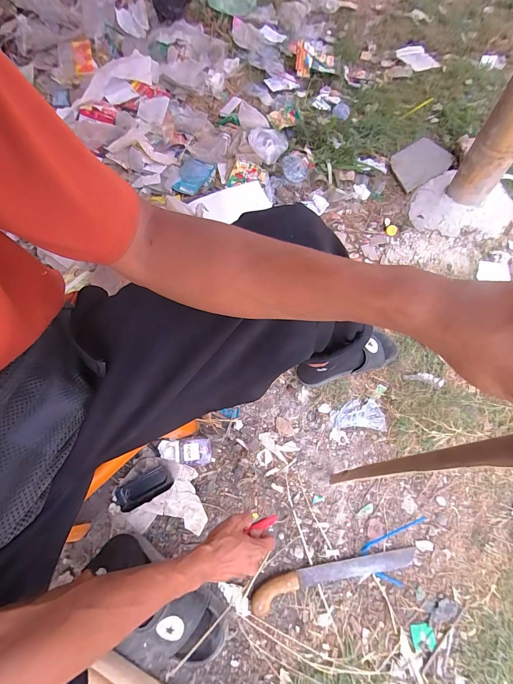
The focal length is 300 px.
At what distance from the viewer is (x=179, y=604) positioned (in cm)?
49.4

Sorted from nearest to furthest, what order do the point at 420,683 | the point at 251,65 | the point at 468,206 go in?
the point at 420,683, the point at 468,206, the point at 251,65

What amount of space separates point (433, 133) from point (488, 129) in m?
0.393

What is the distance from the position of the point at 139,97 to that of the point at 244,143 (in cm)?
57.0

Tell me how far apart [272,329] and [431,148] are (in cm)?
112.4

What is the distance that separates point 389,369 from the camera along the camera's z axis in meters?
0.718

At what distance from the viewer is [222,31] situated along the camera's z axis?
1.592 meters

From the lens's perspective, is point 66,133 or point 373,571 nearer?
point 66,133

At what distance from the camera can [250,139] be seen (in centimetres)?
108.5

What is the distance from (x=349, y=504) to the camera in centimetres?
61.2

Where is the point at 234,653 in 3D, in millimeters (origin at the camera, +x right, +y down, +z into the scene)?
(-39, 552, 529)

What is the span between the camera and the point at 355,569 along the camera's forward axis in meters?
0.569

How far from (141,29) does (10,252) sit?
2069 millimetres

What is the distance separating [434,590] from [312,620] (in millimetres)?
240

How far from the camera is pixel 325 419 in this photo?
0.679m

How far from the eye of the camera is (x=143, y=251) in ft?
0.805

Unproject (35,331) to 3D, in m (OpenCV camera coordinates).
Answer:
(-0.222, -0.010, 0.300)

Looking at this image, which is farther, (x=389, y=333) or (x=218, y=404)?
(x=389, y=333)

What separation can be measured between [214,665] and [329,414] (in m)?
0.495

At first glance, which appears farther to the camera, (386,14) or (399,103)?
(386,14)

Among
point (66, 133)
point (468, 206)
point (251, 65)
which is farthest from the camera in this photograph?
point (251, 65)

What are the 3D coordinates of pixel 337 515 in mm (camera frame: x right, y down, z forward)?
(163, 352, 605)

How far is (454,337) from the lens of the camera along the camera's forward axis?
0.149m
